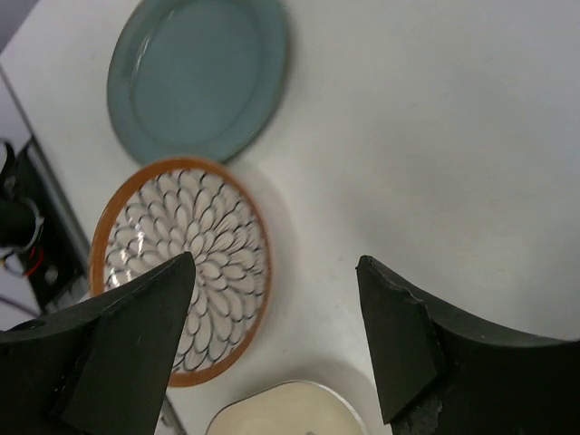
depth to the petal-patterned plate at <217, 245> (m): 0.338
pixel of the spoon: Not in view
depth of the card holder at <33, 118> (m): Not visible
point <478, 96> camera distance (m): 0.269
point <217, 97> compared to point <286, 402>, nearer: point <286, 402>
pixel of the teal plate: <195, 77>
